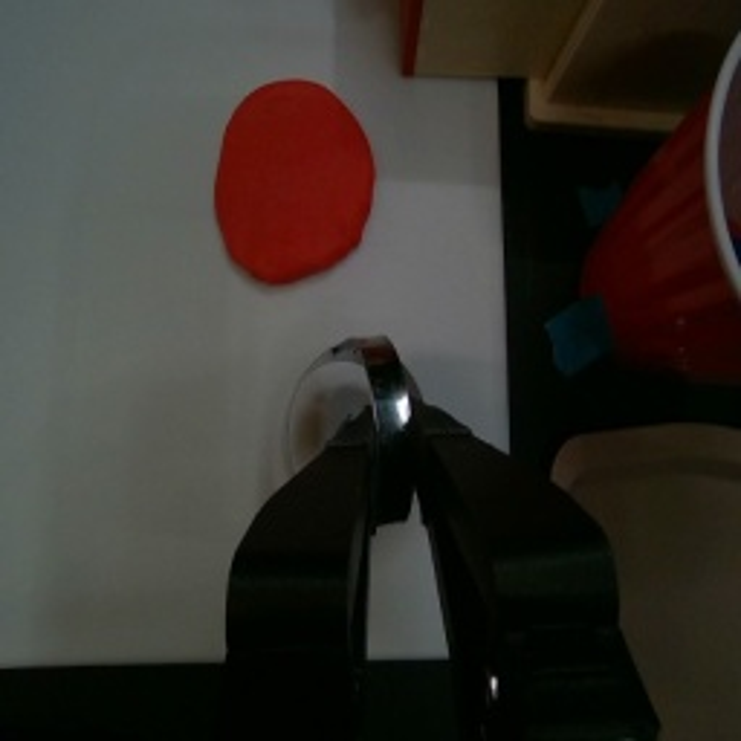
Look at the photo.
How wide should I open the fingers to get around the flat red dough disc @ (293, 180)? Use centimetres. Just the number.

8.0

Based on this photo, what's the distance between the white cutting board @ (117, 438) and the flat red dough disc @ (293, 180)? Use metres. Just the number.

0.128

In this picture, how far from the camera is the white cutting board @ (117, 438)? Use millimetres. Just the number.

219

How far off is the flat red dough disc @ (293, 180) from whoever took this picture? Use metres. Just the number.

0.226

